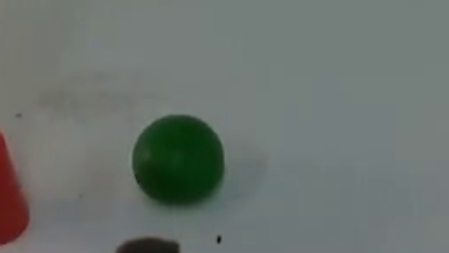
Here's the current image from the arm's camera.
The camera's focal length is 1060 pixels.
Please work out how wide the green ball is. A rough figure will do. 4 cm
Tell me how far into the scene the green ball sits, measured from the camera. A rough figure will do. 49 cm
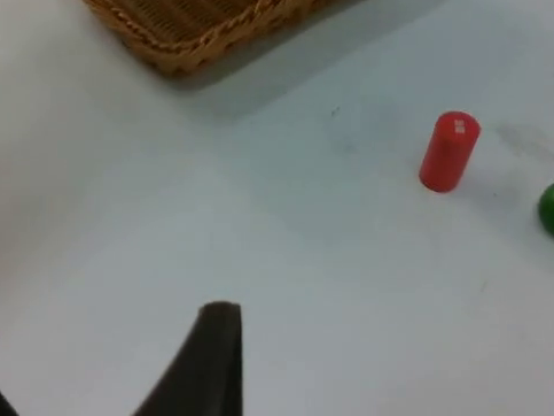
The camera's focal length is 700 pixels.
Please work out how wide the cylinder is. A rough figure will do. 3 cm
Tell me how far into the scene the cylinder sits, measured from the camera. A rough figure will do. 47 cm
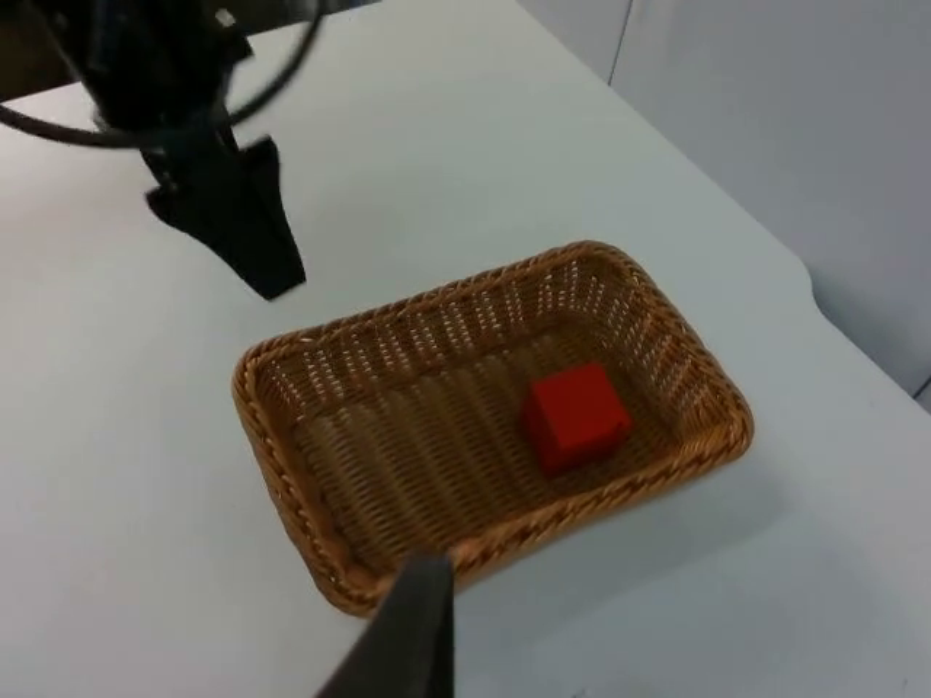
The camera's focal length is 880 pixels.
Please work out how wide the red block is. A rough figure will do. 6 cm
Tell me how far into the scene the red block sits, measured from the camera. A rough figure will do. 55 cm
